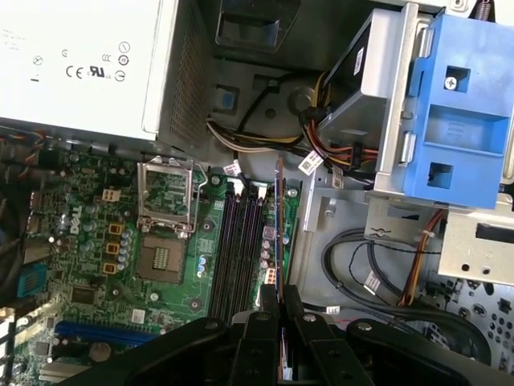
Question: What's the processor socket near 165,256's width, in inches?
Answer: Around 1.6 inches.

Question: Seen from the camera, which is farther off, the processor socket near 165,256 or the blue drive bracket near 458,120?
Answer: The processor socket.

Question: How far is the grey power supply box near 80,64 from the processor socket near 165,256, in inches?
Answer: Around 7.4 inches.

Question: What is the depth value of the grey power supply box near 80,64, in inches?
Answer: Around 5.8 inches.

